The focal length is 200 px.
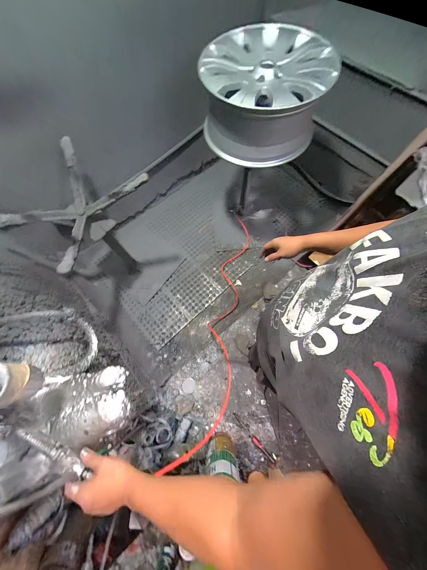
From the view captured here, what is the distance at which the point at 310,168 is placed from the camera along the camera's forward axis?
4.641 feet

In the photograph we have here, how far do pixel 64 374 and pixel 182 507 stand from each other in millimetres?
455

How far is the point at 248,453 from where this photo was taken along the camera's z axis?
1167mm

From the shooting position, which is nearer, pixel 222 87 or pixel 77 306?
pixel 222 87

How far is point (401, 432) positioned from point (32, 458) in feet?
2.088

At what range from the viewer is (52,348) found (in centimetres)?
68.4

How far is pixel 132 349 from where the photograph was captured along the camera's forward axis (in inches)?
52.54

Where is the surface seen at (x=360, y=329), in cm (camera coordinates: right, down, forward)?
(15.5, 4.7, 20.7)

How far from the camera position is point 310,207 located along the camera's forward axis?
1652mm

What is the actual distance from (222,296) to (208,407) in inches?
29.15

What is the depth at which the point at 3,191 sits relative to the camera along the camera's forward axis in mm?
1123

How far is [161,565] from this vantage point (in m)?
0.572

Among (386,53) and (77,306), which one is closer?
(386,53)

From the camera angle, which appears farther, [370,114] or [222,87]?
[370,114]

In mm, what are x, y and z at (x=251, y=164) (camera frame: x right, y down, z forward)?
(167, -528, 861)

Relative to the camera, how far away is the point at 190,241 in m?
1.615

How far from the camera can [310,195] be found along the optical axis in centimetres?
159.6

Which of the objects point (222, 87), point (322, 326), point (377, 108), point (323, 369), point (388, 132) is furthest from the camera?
point (388, 132)

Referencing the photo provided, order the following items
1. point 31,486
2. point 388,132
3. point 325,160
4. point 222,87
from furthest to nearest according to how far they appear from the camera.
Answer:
point 325,160 > point 388,132 > point 222,87 > point 31,486

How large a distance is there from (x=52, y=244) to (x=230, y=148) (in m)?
1.342

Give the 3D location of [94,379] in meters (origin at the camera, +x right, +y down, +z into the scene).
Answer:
(-0.303, 0.241, 0.498)

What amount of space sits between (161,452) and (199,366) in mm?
477

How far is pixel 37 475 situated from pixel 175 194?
1797mm
